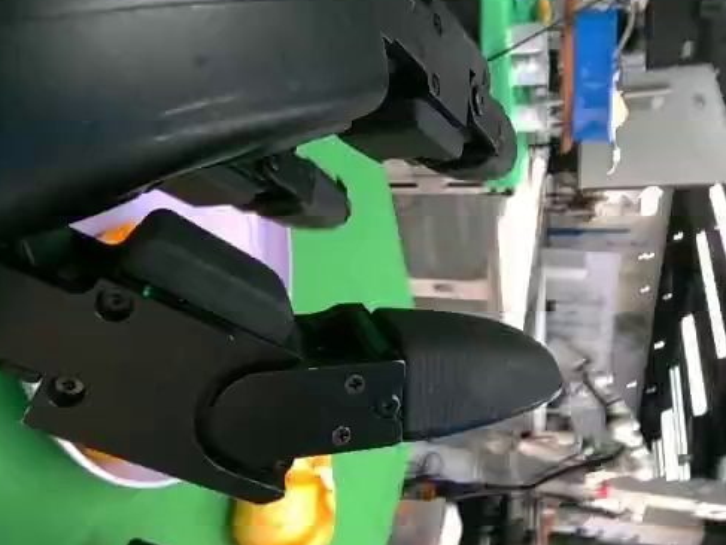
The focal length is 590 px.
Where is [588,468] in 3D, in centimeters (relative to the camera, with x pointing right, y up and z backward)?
(100.1, -87.7, -255.6)

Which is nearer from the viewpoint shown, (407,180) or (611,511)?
(407,180)

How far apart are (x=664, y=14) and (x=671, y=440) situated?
4.523 metres

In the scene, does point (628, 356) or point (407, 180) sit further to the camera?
point (628, 356)

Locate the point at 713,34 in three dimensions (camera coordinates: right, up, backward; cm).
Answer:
(127.4, 87.0, -203.3)

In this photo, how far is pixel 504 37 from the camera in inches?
37.06

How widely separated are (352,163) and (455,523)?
2087mm

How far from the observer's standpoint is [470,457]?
2.817 metres

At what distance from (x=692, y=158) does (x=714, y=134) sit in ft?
0.349

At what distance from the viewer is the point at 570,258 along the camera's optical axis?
5.983 m

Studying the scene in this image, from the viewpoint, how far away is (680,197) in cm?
537.8

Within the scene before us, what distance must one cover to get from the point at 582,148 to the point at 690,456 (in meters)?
5.124

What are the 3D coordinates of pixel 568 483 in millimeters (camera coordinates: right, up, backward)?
(935, -965, -2619)

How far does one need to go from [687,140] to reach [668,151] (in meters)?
0.061

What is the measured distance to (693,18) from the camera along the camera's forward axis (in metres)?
2.084

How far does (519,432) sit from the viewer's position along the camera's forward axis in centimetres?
279.1

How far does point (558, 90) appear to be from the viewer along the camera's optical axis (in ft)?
3.543

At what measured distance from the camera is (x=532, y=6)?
115.9cm

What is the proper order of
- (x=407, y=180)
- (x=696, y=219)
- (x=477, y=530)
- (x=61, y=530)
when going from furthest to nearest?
(x=696, y=219) > (x=477, y=530) > (x=407, y=180) > (x=61, y=530)

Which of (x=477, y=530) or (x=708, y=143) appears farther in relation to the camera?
(x=477, y=530)

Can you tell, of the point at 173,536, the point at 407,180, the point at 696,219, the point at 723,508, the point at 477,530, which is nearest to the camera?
the point at 173,536

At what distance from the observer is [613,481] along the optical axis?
2.521 meters

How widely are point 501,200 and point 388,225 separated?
2.151 ft
